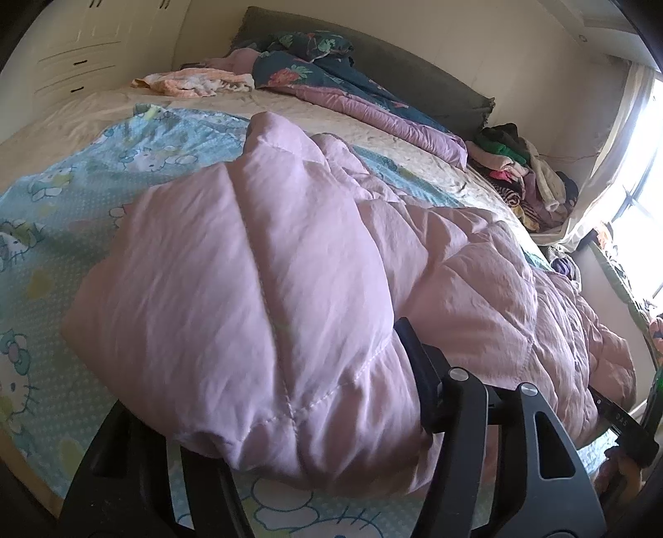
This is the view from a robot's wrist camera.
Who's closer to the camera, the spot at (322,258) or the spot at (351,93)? The closer one is the spot at (322,258).
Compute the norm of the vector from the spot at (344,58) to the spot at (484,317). ~1.629 m
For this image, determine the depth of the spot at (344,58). Its depth is about 1.156 m.
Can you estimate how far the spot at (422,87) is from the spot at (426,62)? Roughly 0.292 m in a straight line.
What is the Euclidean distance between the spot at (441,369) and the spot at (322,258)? approx 0.057 m
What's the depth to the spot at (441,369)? About 0.079 m.
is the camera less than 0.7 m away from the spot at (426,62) no
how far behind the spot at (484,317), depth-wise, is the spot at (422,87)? My estimate is 1.404 m.
